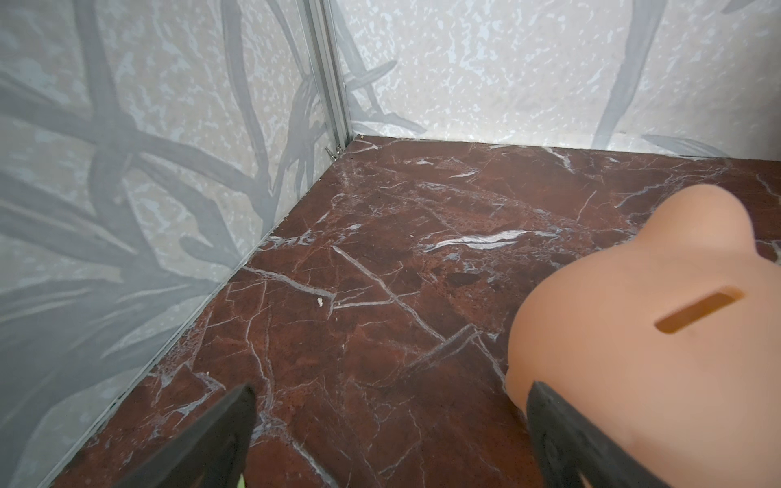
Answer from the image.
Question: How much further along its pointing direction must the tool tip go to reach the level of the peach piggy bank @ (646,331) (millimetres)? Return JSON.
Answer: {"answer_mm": 7}

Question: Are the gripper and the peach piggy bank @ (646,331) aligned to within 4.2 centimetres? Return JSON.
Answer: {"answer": false}

